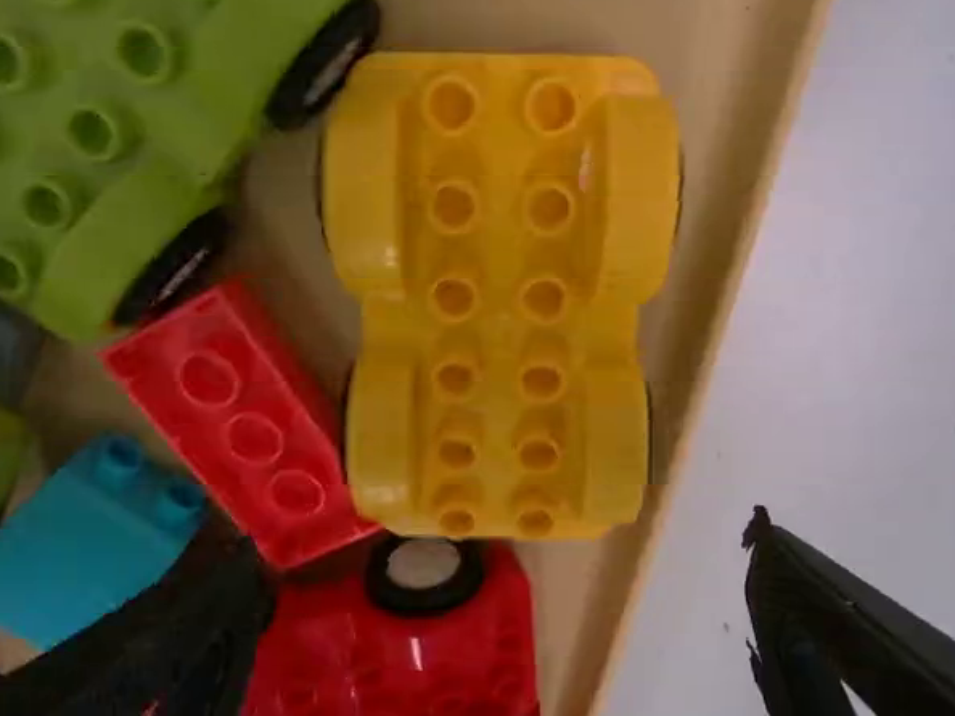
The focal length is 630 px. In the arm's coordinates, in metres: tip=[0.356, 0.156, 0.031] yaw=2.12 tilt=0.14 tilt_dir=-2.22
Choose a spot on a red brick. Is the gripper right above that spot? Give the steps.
Red brick: at (248, 428)
Going straight down, the gripper lands at: (512, 466)
Error right in the image ≈ -0.056 m
Error up in the image ≈ 0.002 m
Image right, in the arm's axes = (cos(yaw), sin(yaw)) = (cos(2.12), sin(2.12)) = (-0.522, 0.853)
Image up, in the arm's axes = (-sin(yaw), cos(yaw)) = (-0.853, -0.522)
Move = error right × image right + error up × image up = -0.056 × (-0.522, 0.853) + 0.002 × (-0.853, -0.522) = (0.028, -0.049) m
New position = tip + move = (0.356, 0.156) + (0.028, -0.049) = (0.384, 0.107) m
Length of the move = √(0.028² + (-0.049)²) = 0.056 m
Lined up (within 0.02 m)? 0.056 ≥ 0.02, so no
